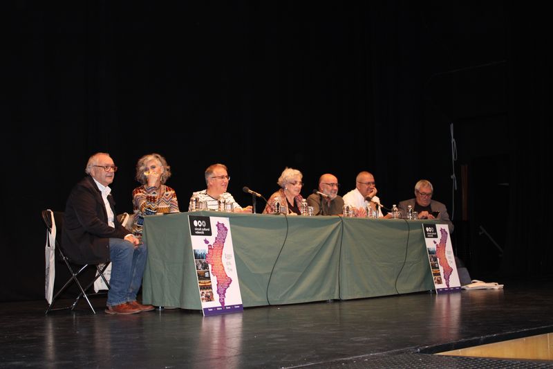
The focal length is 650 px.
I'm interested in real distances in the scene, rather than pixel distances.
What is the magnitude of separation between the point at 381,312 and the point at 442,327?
0.78 m

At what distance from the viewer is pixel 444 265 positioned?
5516mm

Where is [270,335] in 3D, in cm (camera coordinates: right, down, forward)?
(-3, 69, 296)

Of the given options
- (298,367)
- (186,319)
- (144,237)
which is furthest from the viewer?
(144,237)

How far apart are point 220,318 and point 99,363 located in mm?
1426

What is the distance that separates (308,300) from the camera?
182 inches

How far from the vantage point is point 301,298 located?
181 inches

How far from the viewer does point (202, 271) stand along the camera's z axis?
3.87 m

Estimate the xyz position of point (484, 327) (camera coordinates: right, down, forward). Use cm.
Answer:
(101, 69, 312)

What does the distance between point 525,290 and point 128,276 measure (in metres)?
3.40

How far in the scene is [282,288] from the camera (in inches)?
177

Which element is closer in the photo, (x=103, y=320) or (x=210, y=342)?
(x=210, y=342)

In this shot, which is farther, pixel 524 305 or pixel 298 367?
pixel 524 305

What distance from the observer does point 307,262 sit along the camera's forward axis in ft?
15.3

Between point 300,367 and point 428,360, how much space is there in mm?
467

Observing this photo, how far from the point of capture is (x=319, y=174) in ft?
25.2

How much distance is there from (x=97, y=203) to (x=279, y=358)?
2313mm

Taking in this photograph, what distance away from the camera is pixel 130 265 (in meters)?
4.15

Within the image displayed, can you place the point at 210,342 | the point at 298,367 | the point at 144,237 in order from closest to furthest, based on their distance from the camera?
the point at 298,367 < the point at 210,342 < the point at 144,237

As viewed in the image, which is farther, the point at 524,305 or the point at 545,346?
the point at 524,305

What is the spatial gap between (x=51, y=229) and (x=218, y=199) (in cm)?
127

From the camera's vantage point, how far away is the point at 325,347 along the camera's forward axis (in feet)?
8.54

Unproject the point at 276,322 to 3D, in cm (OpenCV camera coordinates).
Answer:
(0, 74, 348)
